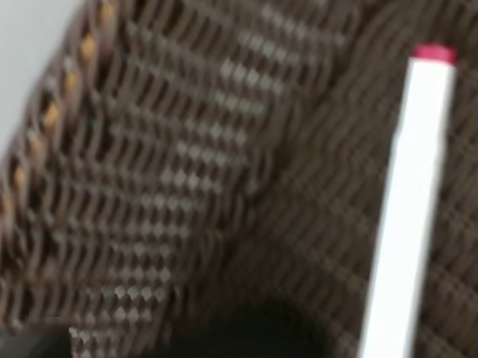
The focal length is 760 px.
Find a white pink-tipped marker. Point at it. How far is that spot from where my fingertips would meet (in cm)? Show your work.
Where the fingertips would meet: pixel (296, 345), depth ≈ 12.4 cm
White pink-tipped marker: pixel (403, 244), depth ≈ 25.0 cm
Ahead = object depth − fingertip depth = 25.0 − 12.4 = 12.6 cm
Right of the fingertips ≈ 3.9 cm
Down from the fingertips ≈ -0.2 cm
Straight-line distance = √(ahead² + right² + down²) = √(12.6² + 3.9² + (-0.2)²) = 13.2 cm
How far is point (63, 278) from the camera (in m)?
0.261
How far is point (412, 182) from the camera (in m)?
0.253
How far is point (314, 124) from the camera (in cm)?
28.2
